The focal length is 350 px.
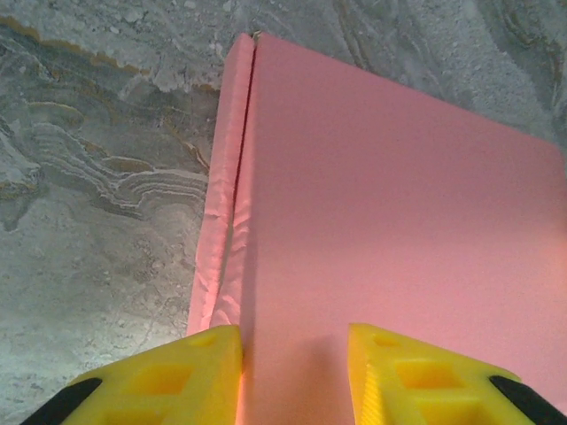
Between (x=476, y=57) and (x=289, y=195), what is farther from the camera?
(x=476, y=57)

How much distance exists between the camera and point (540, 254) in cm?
17.9

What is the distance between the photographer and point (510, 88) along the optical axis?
226mm

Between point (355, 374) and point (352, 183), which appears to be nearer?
point (355, 374)

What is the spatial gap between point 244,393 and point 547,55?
0.967ft

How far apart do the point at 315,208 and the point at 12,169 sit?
102 mm

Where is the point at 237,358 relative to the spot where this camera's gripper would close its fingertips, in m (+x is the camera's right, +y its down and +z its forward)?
(-0.013, -0.001, -0.011)

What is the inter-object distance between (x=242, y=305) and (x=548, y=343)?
0.537 ft

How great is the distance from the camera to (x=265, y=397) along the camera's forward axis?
93mm

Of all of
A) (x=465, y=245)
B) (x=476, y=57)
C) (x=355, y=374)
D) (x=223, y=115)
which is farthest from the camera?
(x=476, y=57)

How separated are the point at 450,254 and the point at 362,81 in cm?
8.2

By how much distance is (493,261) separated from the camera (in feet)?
0.528

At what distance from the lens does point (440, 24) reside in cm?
19.8

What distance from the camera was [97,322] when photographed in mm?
126

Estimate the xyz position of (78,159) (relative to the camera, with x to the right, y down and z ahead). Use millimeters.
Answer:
(-74, -19, 122)

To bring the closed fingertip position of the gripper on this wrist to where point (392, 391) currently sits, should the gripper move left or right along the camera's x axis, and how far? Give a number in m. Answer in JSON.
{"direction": "right", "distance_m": 0.016}

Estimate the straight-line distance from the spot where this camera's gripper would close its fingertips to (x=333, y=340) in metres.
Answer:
0.022

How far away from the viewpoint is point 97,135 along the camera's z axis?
124mm

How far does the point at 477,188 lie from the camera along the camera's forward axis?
6.47 inches

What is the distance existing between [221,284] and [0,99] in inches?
3.71

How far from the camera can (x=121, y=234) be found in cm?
12.9

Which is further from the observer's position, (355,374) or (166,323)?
(166,323)

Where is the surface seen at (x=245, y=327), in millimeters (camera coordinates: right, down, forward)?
(-12, 33, 100)

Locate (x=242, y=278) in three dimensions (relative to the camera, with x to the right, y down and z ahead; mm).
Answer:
(-14, 20, 105)

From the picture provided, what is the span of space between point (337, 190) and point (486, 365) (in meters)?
0.073

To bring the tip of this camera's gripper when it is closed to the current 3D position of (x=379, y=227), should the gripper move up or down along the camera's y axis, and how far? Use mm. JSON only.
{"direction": "up", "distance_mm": 30}

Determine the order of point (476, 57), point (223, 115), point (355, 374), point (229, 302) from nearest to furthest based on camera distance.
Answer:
point (355, 374) → point (229, 302) → point (223, 115) → point (476, 57)
